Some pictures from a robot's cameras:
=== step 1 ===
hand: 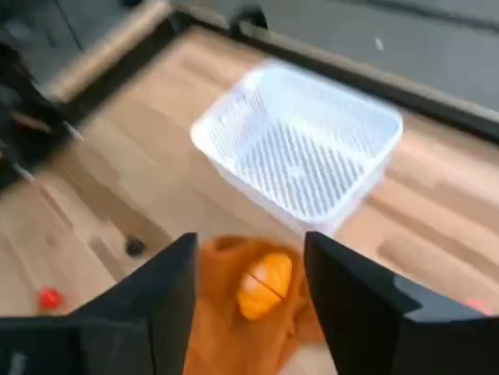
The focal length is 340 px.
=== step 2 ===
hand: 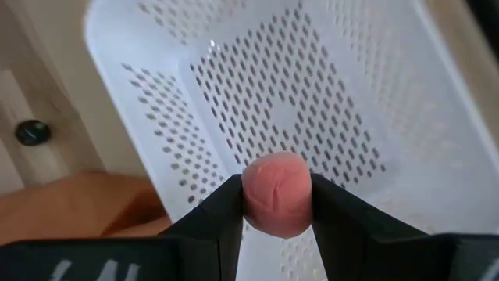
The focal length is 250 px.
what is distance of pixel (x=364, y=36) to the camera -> approximately 0.167m
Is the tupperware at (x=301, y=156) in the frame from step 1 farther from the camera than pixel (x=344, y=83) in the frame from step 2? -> yes
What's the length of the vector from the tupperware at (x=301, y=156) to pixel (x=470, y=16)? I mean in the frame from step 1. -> approximately 1.821m
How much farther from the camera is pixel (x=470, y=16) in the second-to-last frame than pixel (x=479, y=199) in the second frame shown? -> 1.545m
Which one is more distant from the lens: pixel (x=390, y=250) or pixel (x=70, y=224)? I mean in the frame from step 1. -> pixel (x=70, y=224)
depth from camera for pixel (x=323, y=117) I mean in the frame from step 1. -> approximately 0.425m
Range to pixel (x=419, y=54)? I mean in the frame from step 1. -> approximately 1.667m
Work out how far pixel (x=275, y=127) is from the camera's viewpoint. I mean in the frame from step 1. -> approximately 0.477m
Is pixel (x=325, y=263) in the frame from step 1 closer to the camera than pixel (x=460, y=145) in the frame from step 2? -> yes
